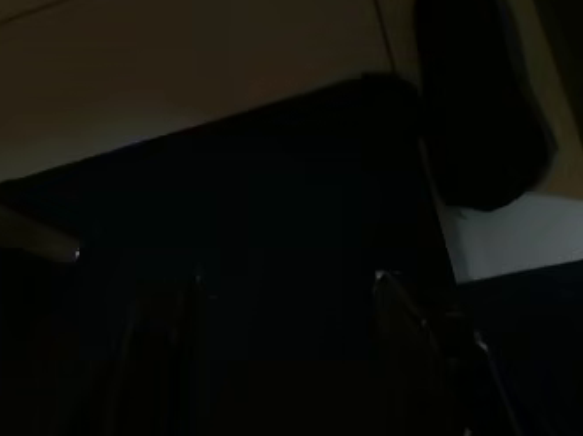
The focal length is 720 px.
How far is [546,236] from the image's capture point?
0.62 metres

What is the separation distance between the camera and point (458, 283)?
2.088ft

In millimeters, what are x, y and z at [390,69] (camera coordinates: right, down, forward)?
(92, -140, 677)

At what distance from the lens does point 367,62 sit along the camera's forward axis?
681 mm

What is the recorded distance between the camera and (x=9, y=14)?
0.78 metres

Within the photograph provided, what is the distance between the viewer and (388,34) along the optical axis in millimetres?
680

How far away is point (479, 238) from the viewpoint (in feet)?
2.10

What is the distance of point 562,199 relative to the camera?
627mm

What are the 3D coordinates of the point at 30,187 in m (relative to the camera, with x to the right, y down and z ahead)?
(-0.275, -0.033, 0.738)

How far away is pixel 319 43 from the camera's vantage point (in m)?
0.69

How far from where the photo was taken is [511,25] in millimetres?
650

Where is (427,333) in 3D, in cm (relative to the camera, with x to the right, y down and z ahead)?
(1.6, 1.4, 8.7)
